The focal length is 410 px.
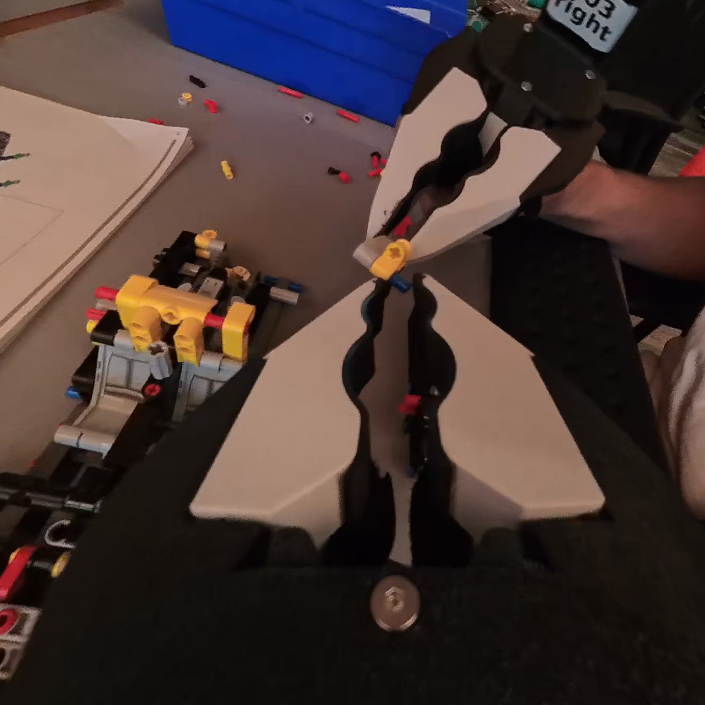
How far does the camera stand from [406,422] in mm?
225

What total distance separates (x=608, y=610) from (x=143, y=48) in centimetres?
54.1

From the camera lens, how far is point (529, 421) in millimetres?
76

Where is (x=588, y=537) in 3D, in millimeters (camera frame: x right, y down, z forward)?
(35, 27, 59)

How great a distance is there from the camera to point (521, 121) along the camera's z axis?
7.36 inches

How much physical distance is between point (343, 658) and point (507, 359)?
6.4 centimetres

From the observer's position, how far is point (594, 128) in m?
0.181

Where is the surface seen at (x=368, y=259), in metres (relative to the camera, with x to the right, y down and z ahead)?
(0.008, -0.036, 0.152)

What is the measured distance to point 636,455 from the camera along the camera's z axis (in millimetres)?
68

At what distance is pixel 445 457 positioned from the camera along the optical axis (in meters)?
0.073

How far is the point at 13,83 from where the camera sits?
33.6cm

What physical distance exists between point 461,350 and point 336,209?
25.7 cm

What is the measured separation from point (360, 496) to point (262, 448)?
0.020 meters

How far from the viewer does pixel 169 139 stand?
320 mm

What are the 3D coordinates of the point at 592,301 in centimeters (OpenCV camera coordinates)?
(17.6, -3.7, 27.4)

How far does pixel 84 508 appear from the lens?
14.9 cm
